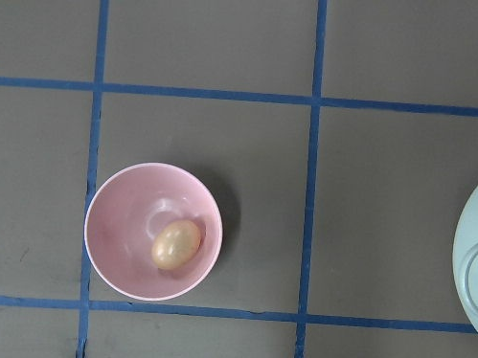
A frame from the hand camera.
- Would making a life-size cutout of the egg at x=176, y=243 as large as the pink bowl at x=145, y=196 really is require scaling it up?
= yes
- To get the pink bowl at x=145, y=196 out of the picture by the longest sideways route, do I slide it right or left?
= right
